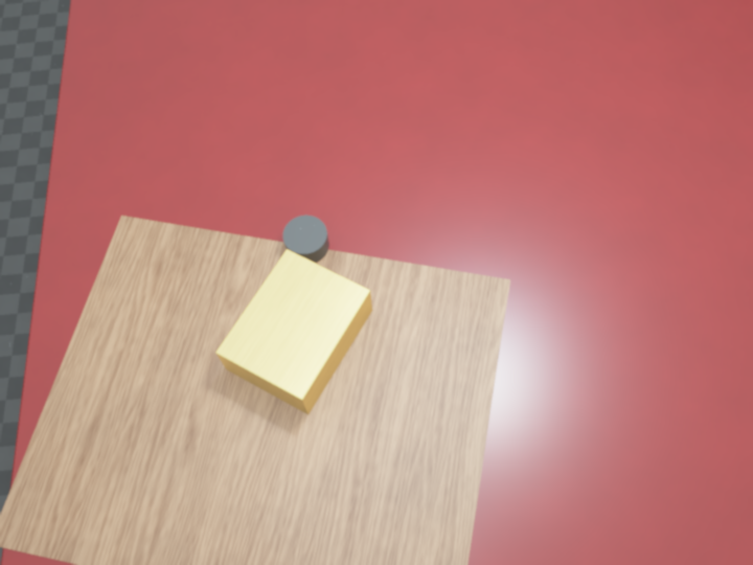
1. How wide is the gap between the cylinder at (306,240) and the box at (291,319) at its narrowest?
1 centimetre
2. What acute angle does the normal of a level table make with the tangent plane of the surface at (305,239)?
90°
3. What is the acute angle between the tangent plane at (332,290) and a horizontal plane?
0°
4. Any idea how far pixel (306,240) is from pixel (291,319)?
10 centimetres
